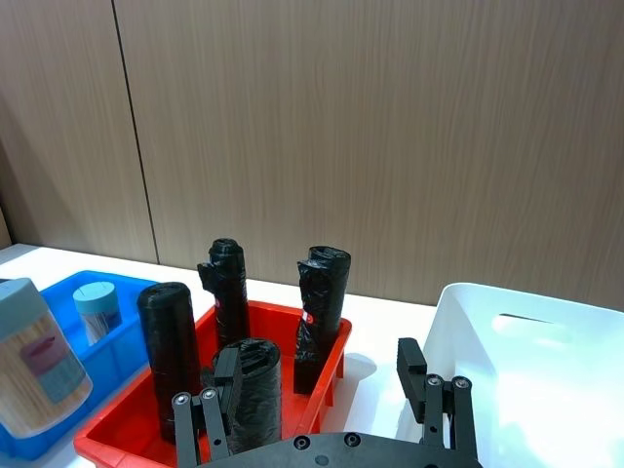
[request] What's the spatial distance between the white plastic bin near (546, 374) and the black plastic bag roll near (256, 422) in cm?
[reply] 35.2 cm.
